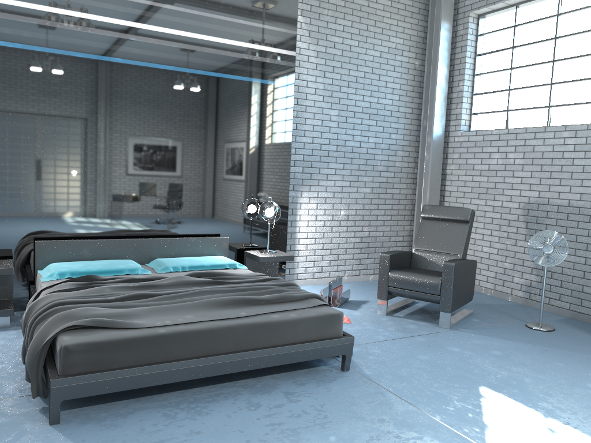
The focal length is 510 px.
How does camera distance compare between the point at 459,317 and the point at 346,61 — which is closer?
the point at 459,317

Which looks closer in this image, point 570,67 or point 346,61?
point 570,67

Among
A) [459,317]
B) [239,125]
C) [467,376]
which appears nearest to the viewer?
[467,376]

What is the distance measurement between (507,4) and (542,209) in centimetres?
252

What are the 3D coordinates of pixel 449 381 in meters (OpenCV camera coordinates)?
(1.05, 1.10, 3.50)

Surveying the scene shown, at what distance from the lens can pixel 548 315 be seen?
5.40m

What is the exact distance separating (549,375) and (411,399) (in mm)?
1228

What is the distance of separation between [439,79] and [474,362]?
4000 mm

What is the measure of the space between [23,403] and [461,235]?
4129mm

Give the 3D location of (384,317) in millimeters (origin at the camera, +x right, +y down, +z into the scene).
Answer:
(876, 944, 5026)

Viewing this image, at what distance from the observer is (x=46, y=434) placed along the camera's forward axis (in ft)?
8.46

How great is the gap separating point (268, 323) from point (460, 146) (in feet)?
14.4

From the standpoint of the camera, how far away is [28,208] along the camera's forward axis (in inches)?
180

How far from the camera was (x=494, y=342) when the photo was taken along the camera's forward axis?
4.40 meters

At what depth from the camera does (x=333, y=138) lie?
6.27m

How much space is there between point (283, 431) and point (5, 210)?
3.29 meters

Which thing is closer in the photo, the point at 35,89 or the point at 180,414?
the point at 180,414

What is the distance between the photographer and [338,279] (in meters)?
5.51

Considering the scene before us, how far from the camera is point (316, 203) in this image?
6253mm

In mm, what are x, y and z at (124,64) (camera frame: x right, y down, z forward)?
(-1616, -1485, 4851)

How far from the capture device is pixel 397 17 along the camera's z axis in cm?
656

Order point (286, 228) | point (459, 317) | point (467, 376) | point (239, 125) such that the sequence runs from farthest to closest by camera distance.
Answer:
point (286, 228)
point (239, 125)
point (459, 317)
point (467, 376)

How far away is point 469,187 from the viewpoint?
6.51 m
